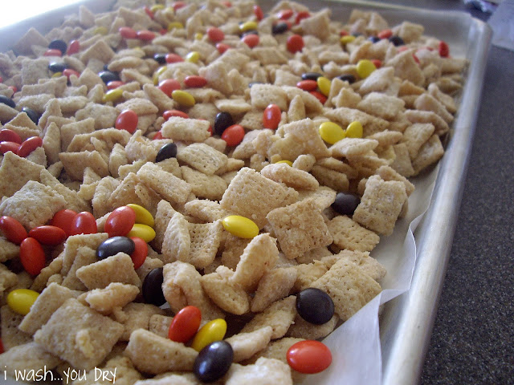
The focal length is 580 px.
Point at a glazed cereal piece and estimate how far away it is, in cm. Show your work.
Position in the image: (79, 334)
Edges: (38, 330), (117, 339)
Apparent size = √((117 - 38)² + (339 - 330)²) = 80 px
Physical size ≈ 2.2 cm
Depth = focal length × physical size / apparent size = 580 × 2.2 / 80 = 15.9 cm
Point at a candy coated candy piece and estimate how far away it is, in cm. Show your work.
Position in the image: (309, 357)
Edges: (286, 356), (331, 357)
Apparent size = √((331 - 286)² + (357 - 356)²) = 45 px
Physical size ≈ 1.2 cm
Depth = focal length × physical size / apparent size = 580 × 1.2 / 45 = 15.5 cm
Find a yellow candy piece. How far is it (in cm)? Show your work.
Position in the image: (240, 226)
Edges: (222, 220), (258, 233)
Apparent size = √((258 - 222)² + (233 - 220)²) = 38 px
Physical size ≈ 1.2 cm
Depth = focal length × physical size / apparent size = 580 × 1.2 / 38 = 18.3 cm
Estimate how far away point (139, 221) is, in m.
0.196
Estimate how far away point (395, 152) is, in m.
0.245
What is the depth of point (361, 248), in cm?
20.0
